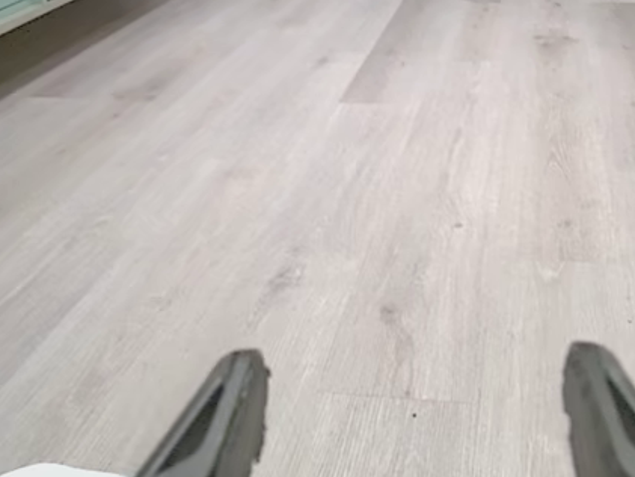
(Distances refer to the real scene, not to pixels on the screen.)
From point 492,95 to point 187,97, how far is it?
0.705 meters

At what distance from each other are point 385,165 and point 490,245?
344 mm

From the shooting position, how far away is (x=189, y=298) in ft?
3.517

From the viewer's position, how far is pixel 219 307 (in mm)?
1043

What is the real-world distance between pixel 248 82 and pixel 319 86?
183 millimetres

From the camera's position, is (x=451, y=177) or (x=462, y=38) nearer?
(x=451, y=177)

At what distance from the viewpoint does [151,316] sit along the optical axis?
104.1 centimetres

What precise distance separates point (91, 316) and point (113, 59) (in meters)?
1.253

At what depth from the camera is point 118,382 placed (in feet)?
3.051

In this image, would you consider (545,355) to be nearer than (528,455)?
No

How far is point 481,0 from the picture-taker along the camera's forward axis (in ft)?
7.947

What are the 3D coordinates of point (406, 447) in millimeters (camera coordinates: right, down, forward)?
(93, 218, 776)

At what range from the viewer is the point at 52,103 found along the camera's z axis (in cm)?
186.5

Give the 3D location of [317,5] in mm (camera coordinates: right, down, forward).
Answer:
(6, -769, 2534)

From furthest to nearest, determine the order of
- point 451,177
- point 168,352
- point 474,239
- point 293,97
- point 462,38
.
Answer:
1. point 462,38
2. point 293,97
3. point 451,177
4. point 474,239
5. point 168,352

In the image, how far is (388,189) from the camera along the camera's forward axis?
1309 millimetres

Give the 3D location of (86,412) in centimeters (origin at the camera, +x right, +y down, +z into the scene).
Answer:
(-25.8, 19.9, 88.7)

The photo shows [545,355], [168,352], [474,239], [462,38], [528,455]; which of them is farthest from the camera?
[462,38]

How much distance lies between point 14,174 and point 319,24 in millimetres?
1119

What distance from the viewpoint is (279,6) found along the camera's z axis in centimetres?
256.7

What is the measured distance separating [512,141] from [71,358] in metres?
0.893

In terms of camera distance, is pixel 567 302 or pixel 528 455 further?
pixel 567 302

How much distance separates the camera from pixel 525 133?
1.466 metres
